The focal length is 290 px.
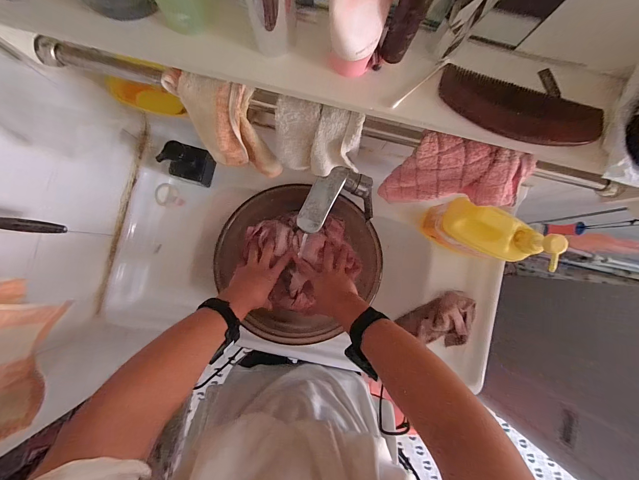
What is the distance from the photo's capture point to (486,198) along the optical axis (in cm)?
35.9

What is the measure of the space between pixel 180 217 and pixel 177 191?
0.190 feet

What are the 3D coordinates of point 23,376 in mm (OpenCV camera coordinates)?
(-361, 166, 349)

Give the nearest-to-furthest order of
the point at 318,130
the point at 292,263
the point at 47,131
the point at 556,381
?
the point at 318,130 → the point at 47,131 → the point at 292,263 → the point at 556,381

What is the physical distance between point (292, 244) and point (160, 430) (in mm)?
392

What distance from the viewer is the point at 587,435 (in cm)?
74.7

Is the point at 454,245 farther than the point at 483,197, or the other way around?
the point at 454,245

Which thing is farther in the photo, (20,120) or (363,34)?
(20,120)

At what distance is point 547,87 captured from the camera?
27.2 centimetres

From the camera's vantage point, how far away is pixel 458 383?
0.347 metres

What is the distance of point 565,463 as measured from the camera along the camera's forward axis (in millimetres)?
800

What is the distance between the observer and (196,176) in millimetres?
574

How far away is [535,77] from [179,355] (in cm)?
50.1

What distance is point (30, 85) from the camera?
0.352 meters

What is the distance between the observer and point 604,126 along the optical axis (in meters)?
0.272

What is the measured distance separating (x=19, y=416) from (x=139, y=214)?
36.2 centimetres

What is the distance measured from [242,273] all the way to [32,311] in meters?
0.291

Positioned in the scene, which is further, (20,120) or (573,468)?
(573,468)

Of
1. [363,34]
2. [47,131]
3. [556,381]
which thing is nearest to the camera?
[363,34]

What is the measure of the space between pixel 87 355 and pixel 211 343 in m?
0.325

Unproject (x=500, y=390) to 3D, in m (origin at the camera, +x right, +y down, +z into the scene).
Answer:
(0.890, 0.740, 1.411)

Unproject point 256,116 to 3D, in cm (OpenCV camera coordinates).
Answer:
(-10.3, -20.2, 46.7)

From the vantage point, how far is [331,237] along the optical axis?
2.100ft
